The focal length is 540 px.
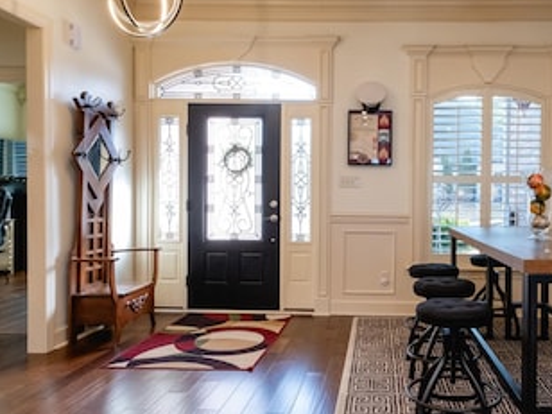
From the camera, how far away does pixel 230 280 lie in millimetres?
5494

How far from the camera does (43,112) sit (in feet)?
14.1

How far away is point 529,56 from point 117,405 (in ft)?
14.9

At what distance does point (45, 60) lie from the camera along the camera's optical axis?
432cm

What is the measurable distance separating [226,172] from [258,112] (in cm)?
68

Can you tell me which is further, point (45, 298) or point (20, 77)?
point (20, 77)

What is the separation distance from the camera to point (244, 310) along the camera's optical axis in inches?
215

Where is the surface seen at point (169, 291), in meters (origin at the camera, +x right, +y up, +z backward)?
(-1.02, -0.85, -5.63)

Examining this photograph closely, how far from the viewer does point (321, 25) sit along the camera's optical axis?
5.36 metres

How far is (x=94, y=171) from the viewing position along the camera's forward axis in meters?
4.71

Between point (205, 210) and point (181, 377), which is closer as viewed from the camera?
point (181, 377)

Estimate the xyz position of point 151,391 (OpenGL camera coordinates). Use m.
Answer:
(-0.72, -1.10, -3.37)

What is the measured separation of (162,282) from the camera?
564 cm

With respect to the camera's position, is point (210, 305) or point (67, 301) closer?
point (67, 301)

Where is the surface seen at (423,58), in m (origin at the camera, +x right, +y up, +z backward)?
(1.44, 1.44, -5.12)

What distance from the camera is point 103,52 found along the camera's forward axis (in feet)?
16.9

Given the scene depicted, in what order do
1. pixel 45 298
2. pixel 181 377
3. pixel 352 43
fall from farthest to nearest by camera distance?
pixel 352 43, pixel 45 298, pixel 181 377

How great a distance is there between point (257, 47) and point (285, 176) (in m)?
1.29

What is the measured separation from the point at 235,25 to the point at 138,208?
204 cm

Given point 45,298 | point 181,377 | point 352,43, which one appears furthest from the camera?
point 352,43

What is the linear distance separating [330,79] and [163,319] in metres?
2.78

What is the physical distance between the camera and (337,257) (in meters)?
5.30

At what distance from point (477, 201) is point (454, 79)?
1211 millimetres
